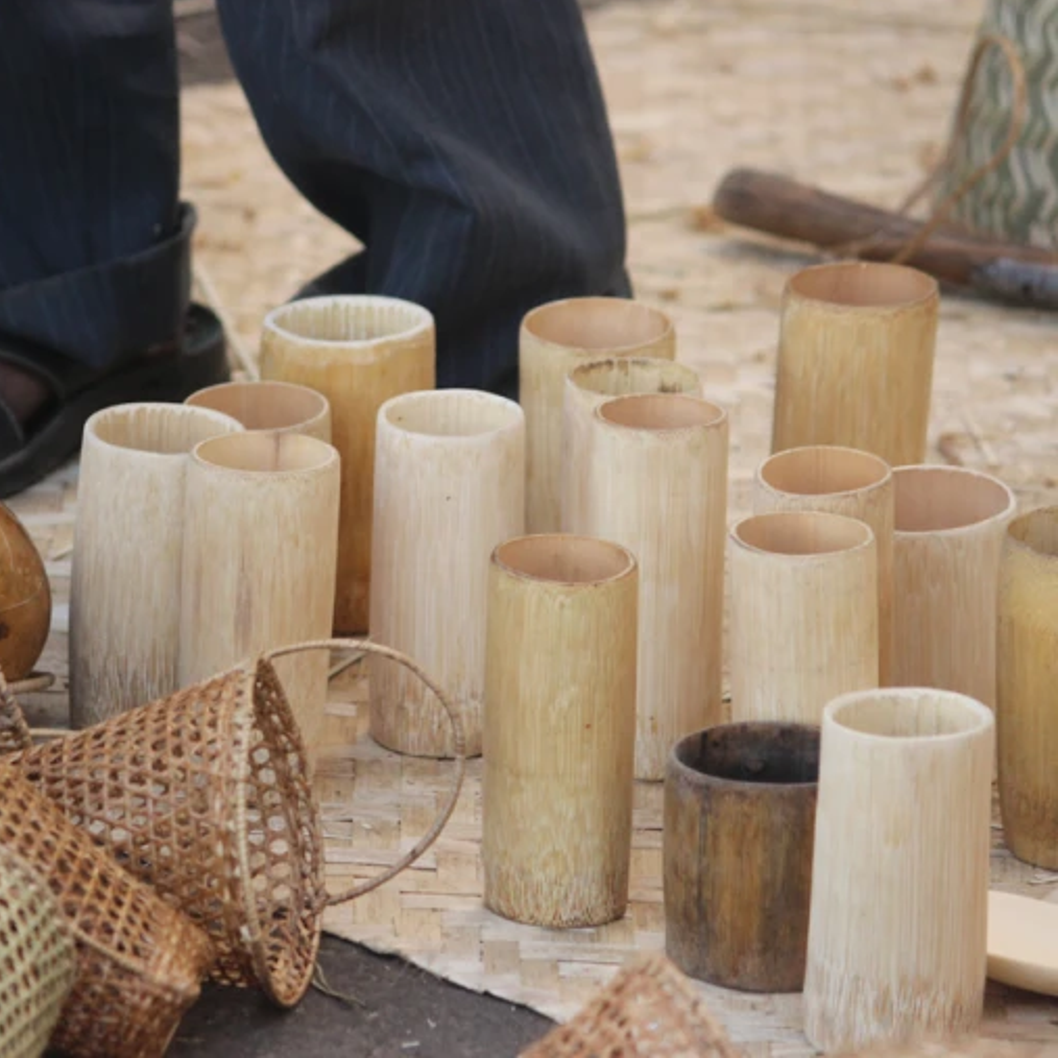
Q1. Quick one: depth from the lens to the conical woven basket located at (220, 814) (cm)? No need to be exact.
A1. around 178 cm

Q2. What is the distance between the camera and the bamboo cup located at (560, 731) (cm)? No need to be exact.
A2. around 188 cm

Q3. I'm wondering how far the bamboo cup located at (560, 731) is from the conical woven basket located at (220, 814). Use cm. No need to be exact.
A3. around 20 cm

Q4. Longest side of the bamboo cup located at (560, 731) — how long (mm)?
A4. around 204 mm

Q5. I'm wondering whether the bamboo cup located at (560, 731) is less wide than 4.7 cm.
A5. no

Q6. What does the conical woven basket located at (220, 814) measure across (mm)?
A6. around 161 mm

